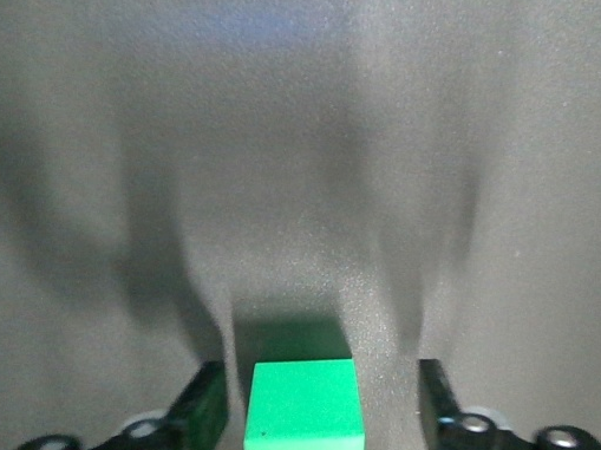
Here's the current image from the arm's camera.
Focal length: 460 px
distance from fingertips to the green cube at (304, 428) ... 3.5 cm.
